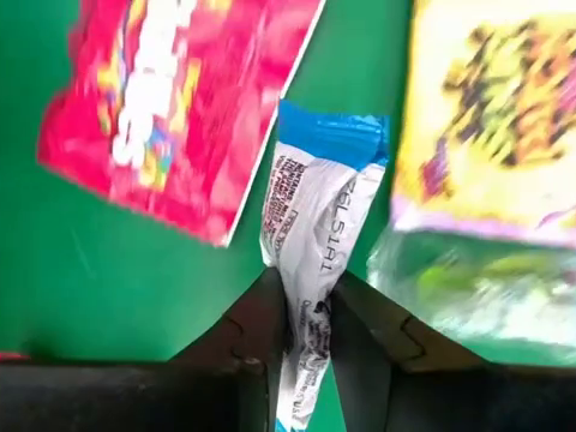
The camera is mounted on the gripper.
Not the pixel distance, the real one: how far is the point at (198, 168) from the point at (150, 348)? Roughly is fine. -> 7 cm
How much distance separates the camera from the point at (186, 166)? Roughly is fine. -> 12 cm
depth from camera for the point at (246, 171)
Roughly is fine. -> 12 cm
How far is the point at (294, 60) from the point at (467, 111)? Roughly is fine. -> 5 cm
